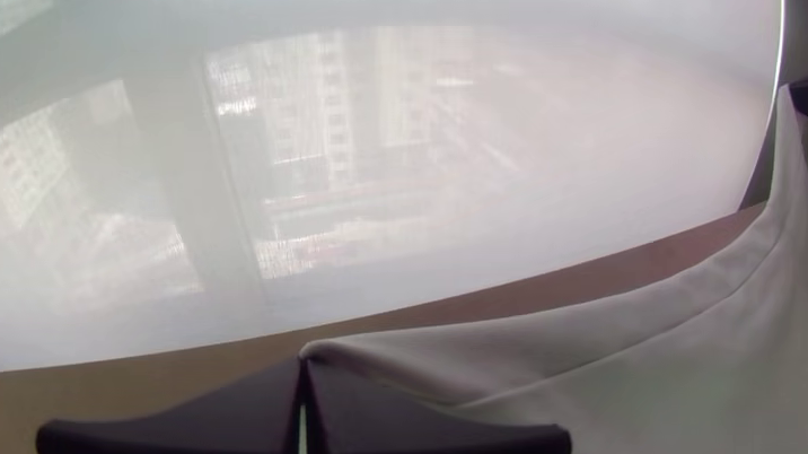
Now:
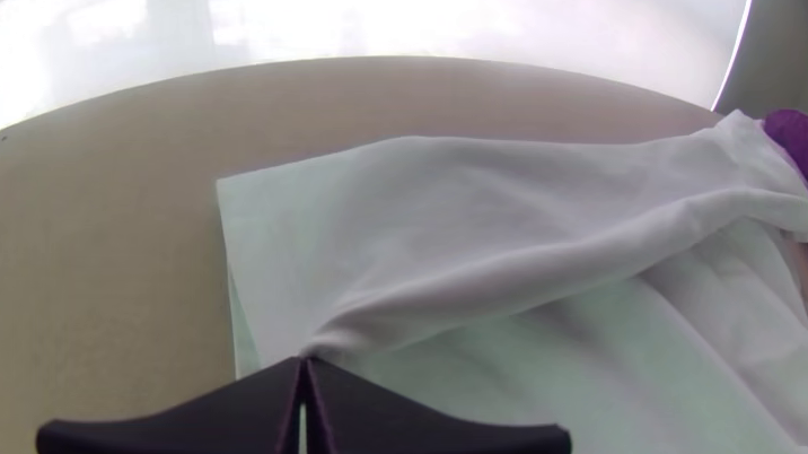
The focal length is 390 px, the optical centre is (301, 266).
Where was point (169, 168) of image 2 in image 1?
out of view
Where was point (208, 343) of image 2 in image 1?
out of view
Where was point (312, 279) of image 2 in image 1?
out of view
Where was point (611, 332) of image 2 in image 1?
out of view
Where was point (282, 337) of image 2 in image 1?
out of view
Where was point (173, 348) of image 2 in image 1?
out of view
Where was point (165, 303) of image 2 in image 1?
out of view
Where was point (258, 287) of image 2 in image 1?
out of view
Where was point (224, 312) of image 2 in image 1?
out of view
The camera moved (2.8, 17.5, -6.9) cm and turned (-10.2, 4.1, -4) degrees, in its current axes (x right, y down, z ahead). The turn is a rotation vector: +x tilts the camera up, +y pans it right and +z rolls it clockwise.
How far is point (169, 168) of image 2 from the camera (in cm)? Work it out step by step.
In image 1: out of view, so can't triangulate
Depth by eye ≈ 22.8 cm
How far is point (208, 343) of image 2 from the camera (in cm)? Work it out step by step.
In image 1: out of view, so can't triangulate
Depth by eye ≈ 15.7 cm
